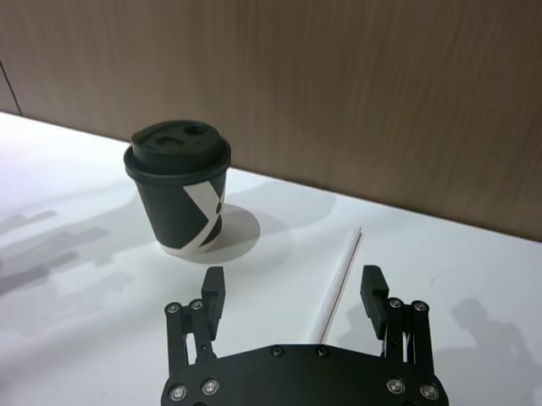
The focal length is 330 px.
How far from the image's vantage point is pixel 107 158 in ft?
1.541

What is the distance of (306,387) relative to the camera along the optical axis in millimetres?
102

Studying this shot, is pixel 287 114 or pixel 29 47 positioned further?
pixel 29 47

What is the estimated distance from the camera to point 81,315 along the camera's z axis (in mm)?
259

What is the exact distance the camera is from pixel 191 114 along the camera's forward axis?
0.442m

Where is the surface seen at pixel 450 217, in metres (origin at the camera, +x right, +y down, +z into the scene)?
(0.206, 0.017, 0.382)

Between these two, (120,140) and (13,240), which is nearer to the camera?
(13,240)

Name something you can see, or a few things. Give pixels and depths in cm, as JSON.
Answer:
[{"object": "straw", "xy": [342, 270], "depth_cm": 31.1}]

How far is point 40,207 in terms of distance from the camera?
370 mm

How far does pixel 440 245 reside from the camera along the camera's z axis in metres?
0.344

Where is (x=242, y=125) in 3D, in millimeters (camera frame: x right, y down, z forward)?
(-38, -98, 422)

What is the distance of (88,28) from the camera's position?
16.97 inches

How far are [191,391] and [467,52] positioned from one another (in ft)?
1.088

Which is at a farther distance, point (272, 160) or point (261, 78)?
point (272, 160)

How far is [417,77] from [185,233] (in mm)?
261

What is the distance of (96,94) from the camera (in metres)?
0.489

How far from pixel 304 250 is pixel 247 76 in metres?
0.209

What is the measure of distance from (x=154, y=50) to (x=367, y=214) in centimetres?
32.8
